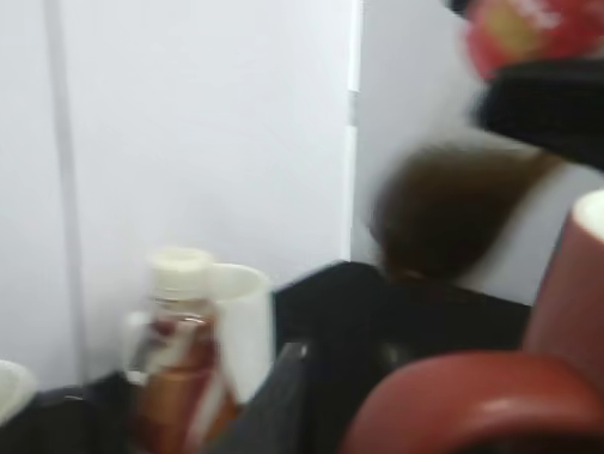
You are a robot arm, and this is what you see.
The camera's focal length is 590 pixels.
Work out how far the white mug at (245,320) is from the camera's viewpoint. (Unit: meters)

0.446 meters

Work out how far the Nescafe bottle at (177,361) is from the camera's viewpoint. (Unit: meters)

0.300 meters

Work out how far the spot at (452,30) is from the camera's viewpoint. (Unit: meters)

0.687 meters

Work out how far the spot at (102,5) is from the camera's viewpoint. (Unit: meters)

0.441 meters

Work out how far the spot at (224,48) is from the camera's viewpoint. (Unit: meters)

0.551 meters

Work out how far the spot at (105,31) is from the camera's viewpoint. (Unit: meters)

0.447 meters

